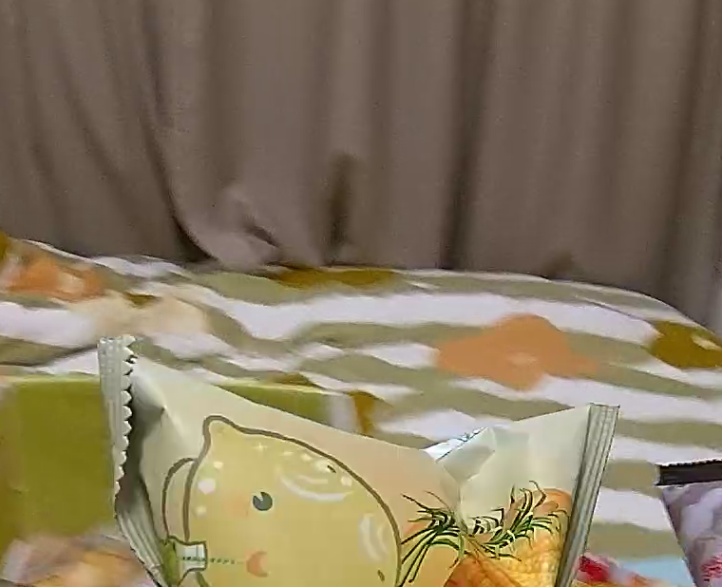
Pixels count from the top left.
pixel (x=294, y=299) camera distance	4.2 feet
pixel (x=702, y=82)–pixel (x=484, y=301) distance	2.5 feet
pixel (x=702, y=82) distance from lens	4.7 feet
